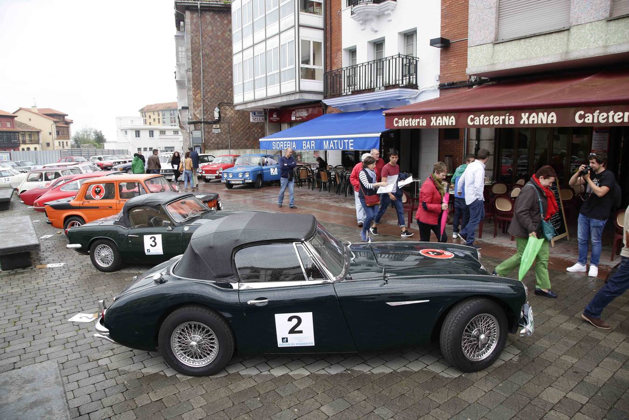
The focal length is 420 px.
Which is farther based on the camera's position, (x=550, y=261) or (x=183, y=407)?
(x=550, y=261)

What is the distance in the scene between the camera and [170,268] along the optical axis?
461 cm

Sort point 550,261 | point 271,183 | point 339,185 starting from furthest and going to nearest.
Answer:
point 271,183 → point 339,185 → point 550,261

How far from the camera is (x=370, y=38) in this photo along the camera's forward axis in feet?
54.3

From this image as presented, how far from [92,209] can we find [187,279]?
22.4 feet

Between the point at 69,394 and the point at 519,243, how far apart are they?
5413 mm

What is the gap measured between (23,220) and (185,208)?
17.5ft

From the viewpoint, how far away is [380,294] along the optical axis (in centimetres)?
379

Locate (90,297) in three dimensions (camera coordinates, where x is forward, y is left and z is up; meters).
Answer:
(6.34, 3.37, -1.31)

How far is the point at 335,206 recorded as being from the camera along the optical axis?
13781 millimetres

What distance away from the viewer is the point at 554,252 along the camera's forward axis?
25.8 ft

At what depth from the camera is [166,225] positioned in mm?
7105

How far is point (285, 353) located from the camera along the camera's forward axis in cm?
395

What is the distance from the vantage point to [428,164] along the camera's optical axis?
48.8 feet

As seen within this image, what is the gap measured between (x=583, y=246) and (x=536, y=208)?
1.92m

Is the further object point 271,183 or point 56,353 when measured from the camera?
point 271,183

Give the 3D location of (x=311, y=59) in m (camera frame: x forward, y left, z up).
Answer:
(19.81, 0.12, 7.07)

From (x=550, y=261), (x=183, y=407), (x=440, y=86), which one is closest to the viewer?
(x=183, y=407)

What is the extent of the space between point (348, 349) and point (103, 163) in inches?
1326

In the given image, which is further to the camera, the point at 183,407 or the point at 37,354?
the point at 37,354

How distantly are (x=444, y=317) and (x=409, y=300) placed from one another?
41 centimetres

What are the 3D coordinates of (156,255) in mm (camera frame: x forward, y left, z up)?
(7152, 2677, -779)

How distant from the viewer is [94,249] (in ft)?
24.4
